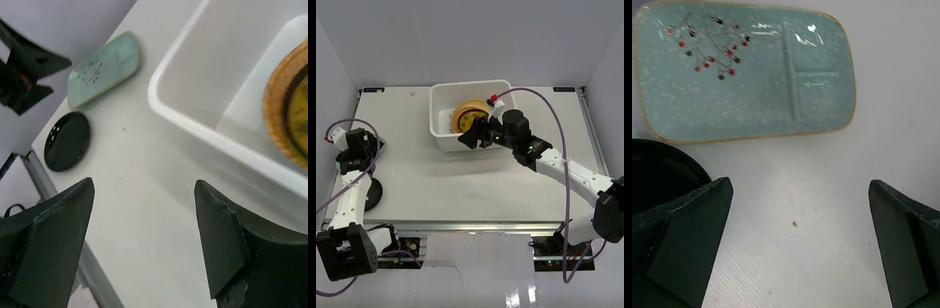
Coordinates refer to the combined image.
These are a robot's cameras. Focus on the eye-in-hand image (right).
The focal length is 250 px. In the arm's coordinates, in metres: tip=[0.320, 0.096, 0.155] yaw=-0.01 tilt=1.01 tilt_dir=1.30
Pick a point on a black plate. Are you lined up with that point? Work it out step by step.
Black plate: pixel (646, 173)
Going straight down, the gripper lands at: (756, 179)
Offset right in the picture ≈ -0.105 m
Offset up in the picture ≈ 0.006 m
Picture right, in the arm's axes = (cos(yaw), sin(yaw)) = (cos(-0.01), sin(-0.01)) = (1.000, -0.010)
Picture up, in the arm's axes = (-sin(yaw), cos(yaw)) = (0.010, 1.000)
Move = offset right * picture right + offset up * picture up = -0.105 * (1.000, -0.010) + 0.006 * (0.010, 1.000) = (-0.105, 0.007) m
New position = tip + move = (0.320, 0.096) + (-0.105, 0.007) = (0.215, 0.103) m
Distance to move = sqrt((-0.105)^2 + 0.007^2) = 0.105 m
Lined up (within 0.02 m)? 0.105 >= 0.02, so no
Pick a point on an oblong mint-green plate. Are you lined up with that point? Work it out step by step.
Oblong mint-green plate: pixel (745, 70)
Going straight down, the gripper lands at: (756, 179)
Offset right in the picture ≈ -0.015 m
Offset up in the picture ≈ 0.117 m
Picture right, in the arm's axes = (cos(yaw), sin(yaw)) = (cos(-0.01), sin(-0.01)) = (1.000, -0.010)
Picture up, in the arm's axes = (-sin(yaw), cos(yaw)) = (0.010, 1.000)
Move = offset right * picture right + offset up * picture up = -0.015 * (1.000, -0.010) + 0.117 * (0.010, 1.000) = (-0.014, 0.117) m
New position = tip + move = (0.320, 0.096) + (-0.014, 0.117) = (0.306, 0.213) m
Distance to move = sqrt((-0.014)^2 + 0.117^2) = 0.118 m
Lined up (within 0.02 m)? 0.118 >= 0.02, so no
